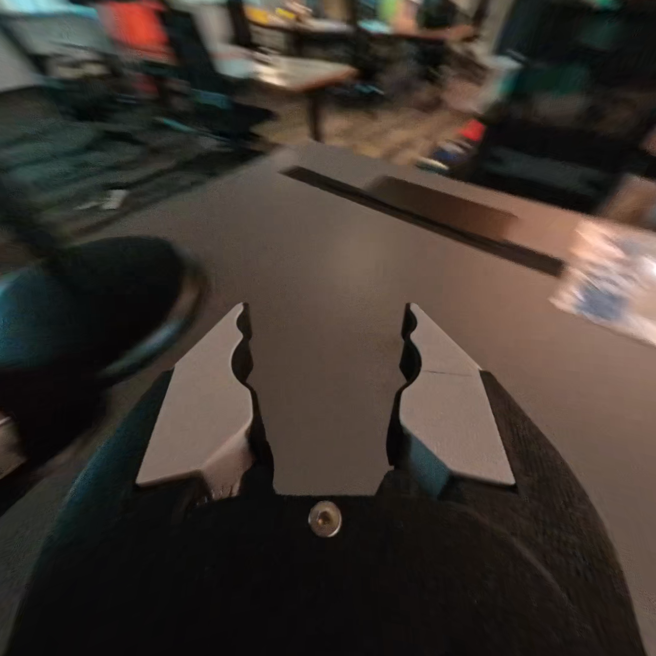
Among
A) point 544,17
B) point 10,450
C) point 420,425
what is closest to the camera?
point 420,425

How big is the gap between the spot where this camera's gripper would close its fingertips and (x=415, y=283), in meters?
0.238

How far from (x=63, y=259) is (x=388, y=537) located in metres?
0.374

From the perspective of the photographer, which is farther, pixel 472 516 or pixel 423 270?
pixel 423 270

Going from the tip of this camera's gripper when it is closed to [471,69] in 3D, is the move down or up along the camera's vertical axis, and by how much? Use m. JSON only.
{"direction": "up", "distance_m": 4.380}

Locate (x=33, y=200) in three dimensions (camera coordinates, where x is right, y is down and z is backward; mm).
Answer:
(-2403, -1043, -2249)

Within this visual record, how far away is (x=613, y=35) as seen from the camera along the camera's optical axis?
697mm

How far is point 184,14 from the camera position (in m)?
1.524

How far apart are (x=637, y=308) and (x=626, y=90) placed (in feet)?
2.971

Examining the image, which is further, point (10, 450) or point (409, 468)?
point (10, 450)

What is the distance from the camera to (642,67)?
70.8 centimetres

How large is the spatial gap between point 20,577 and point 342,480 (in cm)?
22.9

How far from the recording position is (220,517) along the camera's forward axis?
5.0 cm

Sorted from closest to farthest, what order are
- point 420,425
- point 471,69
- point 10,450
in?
point 420,425 → point 10,450 → point 471,69

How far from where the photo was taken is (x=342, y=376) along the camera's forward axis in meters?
0.276

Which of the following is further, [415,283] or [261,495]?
[415,283]

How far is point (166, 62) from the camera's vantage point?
7.733 ft

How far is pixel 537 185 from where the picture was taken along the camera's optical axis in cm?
106.9

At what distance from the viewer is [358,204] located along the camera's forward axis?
19.06 inches

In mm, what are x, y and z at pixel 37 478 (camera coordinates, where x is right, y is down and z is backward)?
(-142, 74, -135)

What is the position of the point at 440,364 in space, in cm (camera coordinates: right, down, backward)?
(3.7, 1.2, -9.2)

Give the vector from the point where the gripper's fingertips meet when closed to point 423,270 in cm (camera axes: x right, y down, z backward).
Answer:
(13.0, -6.5, -21.9)

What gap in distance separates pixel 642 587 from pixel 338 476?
20.5cm

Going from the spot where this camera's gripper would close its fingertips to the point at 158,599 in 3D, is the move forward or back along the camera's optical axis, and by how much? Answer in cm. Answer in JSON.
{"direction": "back", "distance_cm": 11.2}

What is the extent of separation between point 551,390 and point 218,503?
0.315m

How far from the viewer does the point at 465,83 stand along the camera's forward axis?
13.993 feet

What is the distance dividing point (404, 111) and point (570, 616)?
4556 mm
